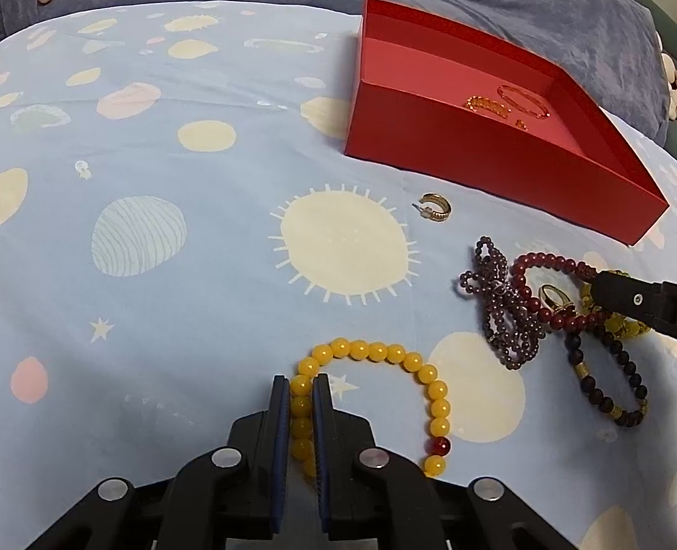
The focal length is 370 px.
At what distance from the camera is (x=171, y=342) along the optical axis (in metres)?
0.12

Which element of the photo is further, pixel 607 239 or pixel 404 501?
pixel 607 239

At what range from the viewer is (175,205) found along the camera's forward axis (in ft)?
0.53

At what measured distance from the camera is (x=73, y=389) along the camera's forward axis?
105mm

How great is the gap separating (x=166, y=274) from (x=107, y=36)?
0.35 meters

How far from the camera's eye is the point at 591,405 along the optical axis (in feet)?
0.47

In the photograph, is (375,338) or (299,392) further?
(375,338)

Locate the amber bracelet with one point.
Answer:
(375, 381)

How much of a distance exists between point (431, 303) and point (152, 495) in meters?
0.13

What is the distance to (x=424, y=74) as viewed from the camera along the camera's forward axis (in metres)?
0.31

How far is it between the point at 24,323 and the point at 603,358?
0.28 metres

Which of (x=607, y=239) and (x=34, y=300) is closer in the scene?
(x=34, y=300)

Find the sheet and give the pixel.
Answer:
(155, 163)

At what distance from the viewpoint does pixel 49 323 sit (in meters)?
0.12

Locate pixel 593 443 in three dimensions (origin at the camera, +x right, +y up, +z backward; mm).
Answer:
(124, -77, -133)

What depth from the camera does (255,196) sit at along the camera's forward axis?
0.17 metres

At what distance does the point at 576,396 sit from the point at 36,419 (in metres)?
0.23

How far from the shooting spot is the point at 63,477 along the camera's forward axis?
8.6 centimetres

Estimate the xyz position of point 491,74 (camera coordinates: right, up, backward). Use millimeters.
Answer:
(179, 229, -356)
